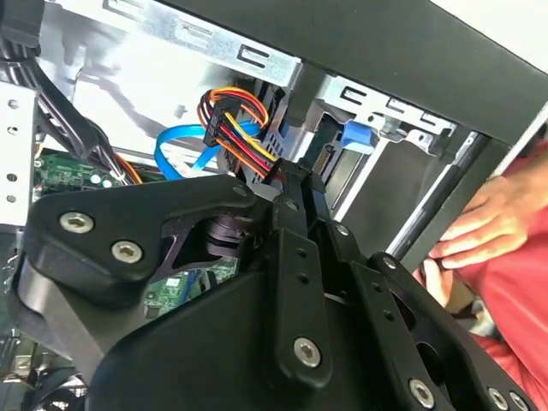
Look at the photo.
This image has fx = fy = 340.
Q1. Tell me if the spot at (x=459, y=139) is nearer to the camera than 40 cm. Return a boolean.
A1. True

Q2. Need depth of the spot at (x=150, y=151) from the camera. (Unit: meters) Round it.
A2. About 0.31 m.

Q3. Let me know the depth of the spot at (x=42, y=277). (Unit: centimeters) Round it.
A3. About 7 cm.

